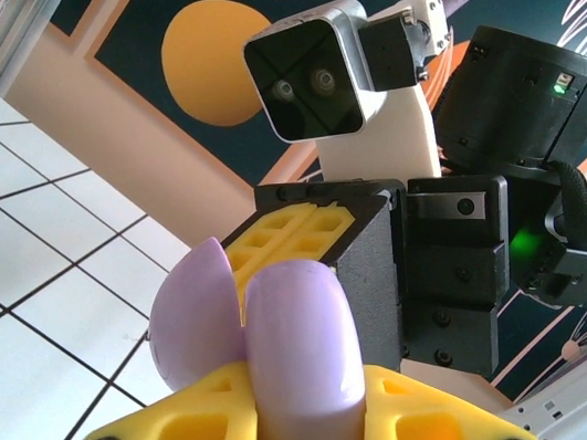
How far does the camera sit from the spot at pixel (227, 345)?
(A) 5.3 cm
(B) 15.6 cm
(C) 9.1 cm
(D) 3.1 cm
C
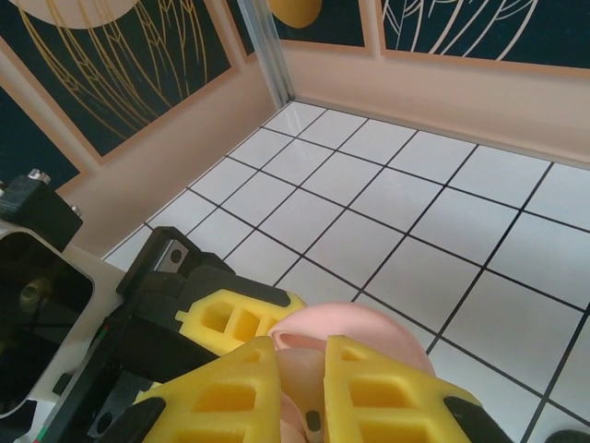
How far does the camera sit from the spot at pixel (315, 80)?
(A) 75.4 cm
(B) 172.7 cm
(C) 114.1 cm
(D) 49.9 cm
A
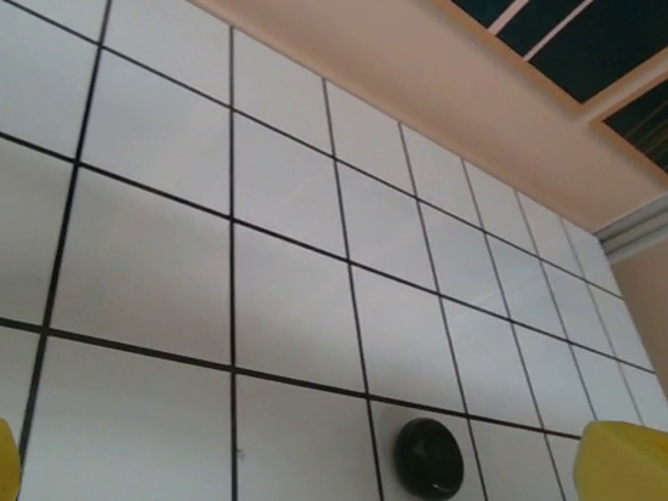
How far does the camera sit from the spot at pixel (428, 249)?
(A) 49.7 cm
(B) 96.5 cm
A
